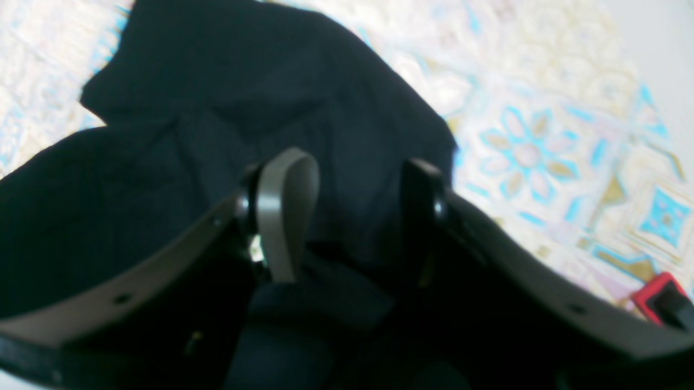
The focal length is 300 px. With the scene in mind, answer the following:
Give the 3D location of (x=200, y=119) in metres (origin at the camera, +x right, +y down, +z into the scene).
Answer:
(-0.149, -0.077, 0.300)

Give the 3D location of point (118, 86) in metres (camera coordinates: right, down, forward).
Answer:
(-0.265, -0.126, 0.340)

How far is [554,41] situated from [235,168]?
28.0cm

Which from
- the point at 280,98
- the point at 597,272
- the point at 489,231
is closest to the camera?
the point at 489,231

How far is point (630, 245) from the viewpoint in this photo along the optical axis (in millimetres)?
188

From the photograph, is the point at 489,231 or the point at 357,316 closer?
the point at 489,231

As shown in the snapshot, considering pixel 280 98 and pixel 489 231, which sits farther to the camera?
pixel 280 98

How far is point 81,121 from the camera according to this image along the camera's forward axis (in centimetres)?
35.2

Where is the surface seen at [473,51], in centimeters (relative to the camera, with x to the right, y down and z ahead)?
(9.7, -11.2, 23.0)

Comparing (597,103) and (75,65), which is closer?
(597,103)

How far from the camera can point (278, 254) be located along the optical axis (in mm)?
90

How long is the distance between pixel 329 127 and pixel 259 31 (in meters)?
0.13

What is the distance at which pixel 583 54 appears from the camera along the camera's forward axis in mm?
207

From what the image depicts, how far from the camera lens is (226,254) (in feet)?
0.25

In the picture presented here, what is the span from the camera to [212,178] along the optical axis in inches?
11.33

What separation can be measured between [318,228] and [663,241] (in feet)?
0.77

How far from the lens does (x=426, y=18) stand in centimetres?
24.4

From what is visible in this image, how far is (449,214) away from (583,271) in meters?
0.17

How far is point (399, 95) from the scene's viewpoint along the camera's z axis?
24.4 centimetres

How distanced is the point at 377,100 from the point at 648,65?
185 mm

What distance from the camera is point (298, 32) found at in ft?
0.91

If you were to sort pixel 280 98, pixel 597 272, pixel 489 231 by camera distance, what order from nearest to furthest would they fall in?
pixel 489 231
pixel 597 272
pixel 280 98

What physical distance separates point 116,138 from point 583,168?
42.4 cm
